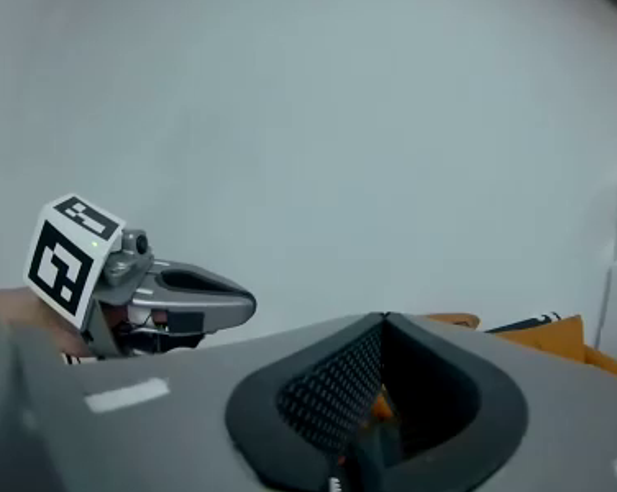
Estimate how far from the lens point 356,181 is.
Roughly 29.8 in
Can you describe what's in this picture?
A grey gripper with dark, textured inner jaws fills the bottom of the view, with another grey gripper-like device carrying a cube of black-and-white markers at the left, some orange material at the lower right, and a plain pale wall behind.
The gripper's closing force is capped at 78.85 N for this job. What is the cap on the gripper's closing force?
The closing force is capped at 78.85 N.
Camera-to-wall seen at 358,84 range?
Roughly 27.6 in
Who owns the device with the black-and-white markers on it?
The photo can't show who owns it.
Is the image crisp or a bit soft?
It's a bit soft, with some blur in places.
